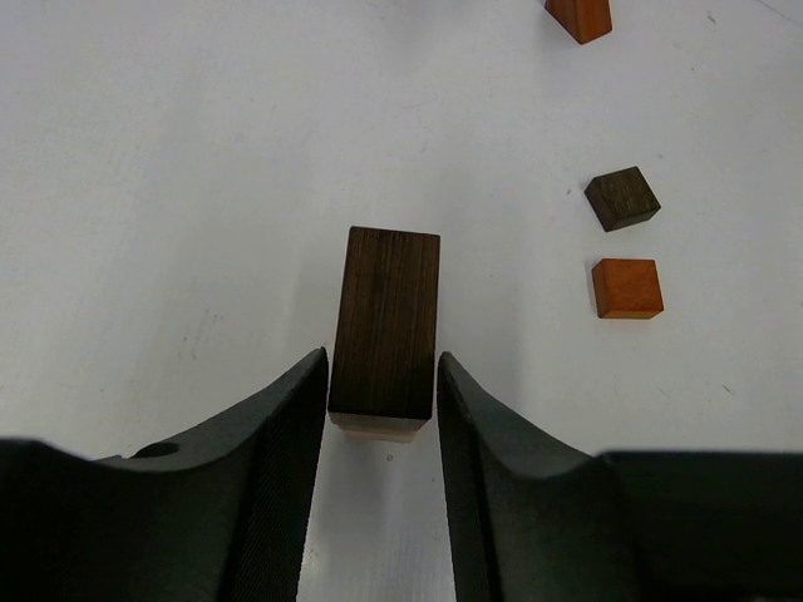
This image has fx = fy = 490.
Does the reddish-brown block at column 625, row 282 have to shift right or left so it's in the horizontal middle of the photo? left
Does the reddish-brown block at column 625, row 282 measure narrower than 0.07 m? yes
Is the dark brown block at column 622, row 201 narrow enough to fit in the gripper, which opens to 0.07 m? yes
